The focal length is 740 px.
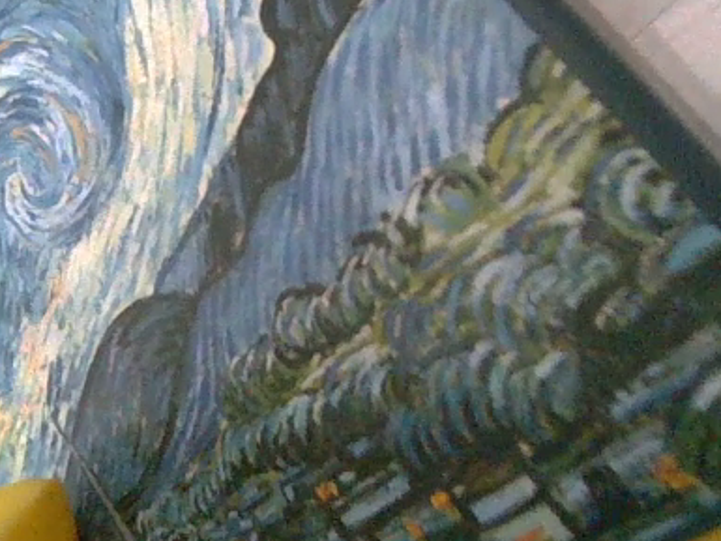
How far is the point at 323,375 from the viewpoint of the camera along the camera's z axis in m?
0.072

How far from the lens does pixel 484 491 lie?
2.69 inches

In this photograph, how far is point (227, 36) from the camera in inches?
2.80

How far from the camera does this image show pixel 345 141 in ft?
0.222

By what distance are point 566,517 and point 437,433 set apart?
0.013 meters

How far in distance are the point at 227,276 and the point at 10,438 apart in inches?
1.81

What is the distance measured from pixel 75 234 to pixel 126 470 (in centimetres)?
2.8

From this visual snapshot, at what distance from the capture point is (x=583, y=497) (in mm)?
65

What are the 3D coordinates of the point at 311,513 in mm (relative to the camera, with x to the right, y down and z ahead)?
(-5, 25, 75)

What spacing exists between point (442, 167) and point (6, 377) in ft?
0.219

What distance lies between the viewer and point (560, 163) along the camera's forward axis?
62 mm

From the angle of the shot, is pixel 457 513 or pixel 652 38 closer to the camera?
pixel 457 513

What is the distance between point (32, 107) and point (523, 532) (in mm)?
72

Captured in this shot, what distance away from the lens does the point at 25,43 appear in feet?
0.282

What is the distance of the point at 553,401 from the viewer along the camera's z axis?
6.5 centimetres

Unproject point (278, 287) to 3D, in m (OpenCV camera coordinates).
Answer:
(-0.008, 0.002, 0.072)

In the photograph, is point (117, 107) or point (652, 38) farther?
point (652, 38)

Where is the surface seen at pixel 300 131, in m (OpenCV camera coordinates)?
(-0.006, -0.013, 0.069)

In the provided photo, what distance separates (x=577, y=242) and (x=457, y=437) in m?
0.021

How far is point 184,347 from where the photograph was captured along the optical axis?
0.256 ft

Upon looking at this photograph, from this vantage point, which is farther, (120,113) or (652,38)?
(652,38)
